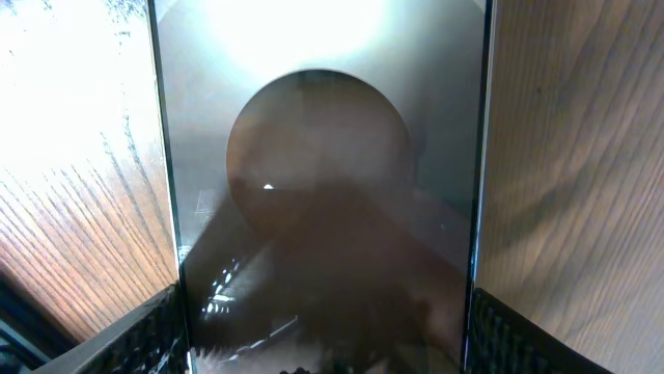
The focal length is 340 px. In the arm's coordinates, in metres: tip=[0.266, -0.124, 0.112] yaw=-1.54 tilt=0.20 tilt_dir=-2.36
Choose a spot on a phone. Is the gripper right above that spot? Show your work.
Phone: pixel (324, 100)
Going straight down, the gripper lands at: (331, 306)
Error right in the picture ≈ 0.002 m
Error up in the picture ≈ 0.053 m
Picture right, in the arm's axes = (cos(yaw), sin(yaw)) = (cos(-1.54), sin(-1.54)) = (0.031, -1.000)
Picture up, in the arm's axes = (-sin(yaw), cos(yaw)) = (1.000, 0.031)
Move = error right × picture right + error up × picture up = 0.002 × (0.031, -1.000) + 0.053 × (1.000, 0.031) = (0.053, 0.000) m
Goal = tip + move = (0.266, -0.124) + (0.053, 0.000) = (0.319, -0.124) m
Distance to move = √(0.053² + 0.000²) = 0.053 m
Lined up (within 0.02 m)? 0.053 ≥ 0.02, so no
